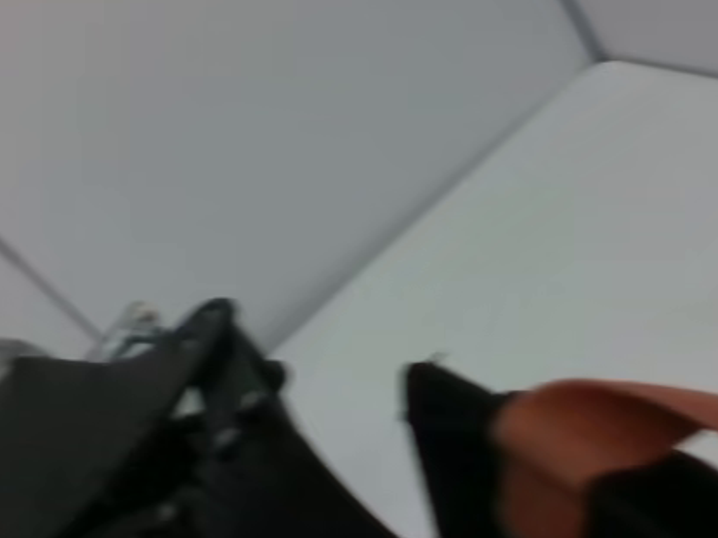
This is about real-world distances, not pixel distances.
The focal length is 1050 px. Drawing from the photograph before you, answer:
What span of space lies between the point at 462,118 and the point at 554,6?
11.0 centimetres

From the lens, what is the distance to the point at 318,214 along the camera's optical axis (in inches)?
30.98

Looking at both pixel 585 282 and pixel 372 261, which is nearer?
pixel 585 282

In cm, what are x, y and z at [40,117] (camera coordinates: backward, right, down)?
(-67.5, -20.3, -9.7)

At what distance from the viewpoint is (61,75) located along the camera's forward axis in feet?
2.200

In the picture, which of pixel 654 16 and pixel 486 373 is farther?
pixel 654 16

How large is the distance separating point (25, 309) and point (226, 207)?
6.04 inches

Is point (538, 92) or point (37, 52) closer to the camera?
point (37, 52)

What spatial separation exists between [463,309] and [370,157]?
0.516 feet

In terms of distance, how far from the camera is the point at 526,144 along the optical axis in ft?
2.657

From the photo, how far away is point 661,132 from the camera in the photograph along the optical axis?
71.5 centimetres

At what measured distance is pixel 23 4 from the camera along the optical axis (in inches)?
25.47

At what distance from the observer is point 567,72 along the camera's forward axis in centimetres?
83.6

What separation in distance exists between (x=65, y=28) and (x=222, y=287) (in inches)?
8.39

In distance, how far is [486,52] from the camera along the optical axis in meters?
0.801

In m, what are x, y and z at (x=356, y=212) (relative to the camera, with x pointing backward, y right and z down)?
(-0.801, -0.002, -0.043)

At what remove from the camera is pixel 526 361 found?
0.620m
